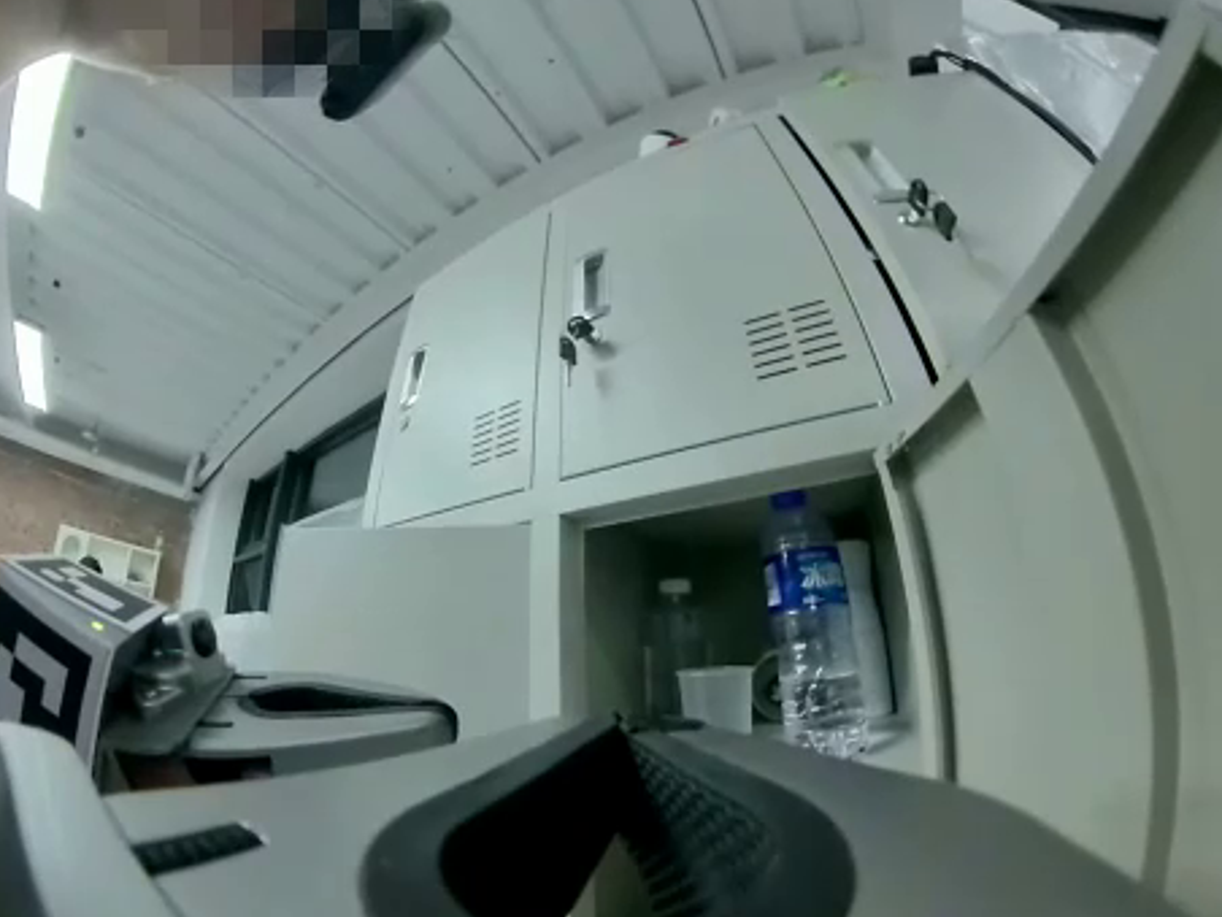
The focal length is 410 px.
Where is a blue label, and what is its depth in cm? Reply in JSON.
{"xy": [807, 580], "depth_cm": 30.1}
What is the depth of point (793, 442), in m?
0.264
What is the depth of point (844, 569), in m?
0.420
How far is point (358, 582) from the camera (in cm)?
33.0
